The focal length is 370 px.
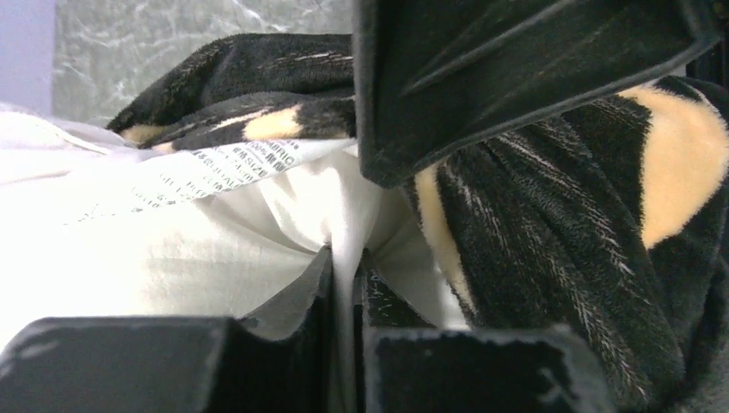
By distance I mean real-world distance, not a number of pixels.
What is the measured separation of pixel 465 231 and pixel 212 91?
14.1 cm

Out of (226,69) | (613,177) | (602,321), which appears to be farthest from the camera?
(226,69)

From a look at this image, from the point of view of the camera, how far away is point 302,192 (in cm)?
14.3

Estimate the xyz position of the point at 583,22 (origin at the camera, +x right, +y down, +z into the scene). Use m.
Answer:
(0.039, -0.033, 0.066)

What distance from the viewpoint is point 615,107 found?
14.6 cm

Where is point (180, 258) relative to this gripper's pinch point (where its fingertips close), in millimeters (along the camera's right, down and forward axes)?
(-73, 4, 11)

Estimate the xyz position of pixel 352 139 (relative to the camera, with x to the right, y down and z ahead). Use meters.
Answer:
(-0.003, -0.020, 0.109)

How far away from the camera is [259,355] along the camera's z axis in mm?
40

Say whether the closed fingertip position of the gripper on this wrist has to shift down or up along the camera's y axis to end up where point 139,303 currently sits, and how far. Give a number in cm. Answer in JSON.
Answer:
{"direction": "down", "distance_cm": 2.4}

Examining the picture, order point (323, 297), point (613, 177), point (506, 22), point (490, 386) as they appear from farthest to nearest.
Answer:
point (613, 177), point (323, 297), point (506, 22), point (490, 386)

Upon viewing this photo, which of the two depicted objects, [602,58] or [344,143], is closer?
[602,58]

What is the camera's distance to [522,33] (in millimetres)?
69

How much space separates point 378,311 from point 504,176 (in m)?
0.074

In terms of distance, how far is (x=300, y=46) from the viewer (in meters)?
0.176

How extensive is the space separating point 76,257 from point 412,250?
0.505ft

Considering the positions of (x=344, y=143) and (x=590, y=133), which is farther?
(x=590, y=133)

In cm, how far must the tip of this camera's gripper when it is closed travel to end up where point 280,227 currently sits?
2.9

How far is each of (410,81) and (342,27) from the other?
0.983 ft

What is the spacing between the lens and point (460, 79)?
0.259 ft

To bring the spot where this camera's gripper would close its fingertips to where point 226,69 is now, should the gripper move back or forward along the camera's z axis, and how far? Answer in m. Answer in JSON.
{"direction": "forward", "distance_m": 0.035}

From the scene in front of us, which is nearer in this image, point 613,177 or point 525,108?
point 525,108

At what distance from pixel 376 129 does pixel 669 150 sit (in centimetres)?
12.8

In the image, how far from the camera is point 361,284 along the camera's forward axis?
101 millimetres

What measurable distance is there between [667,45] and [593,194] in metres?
0.078

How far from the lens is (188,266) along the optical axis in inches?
6.29

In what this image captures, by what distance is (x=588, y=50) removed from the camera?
0.069 metres

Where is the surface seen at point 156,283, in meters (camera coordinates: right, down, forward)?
(-0.091, 0.033, 0.162)
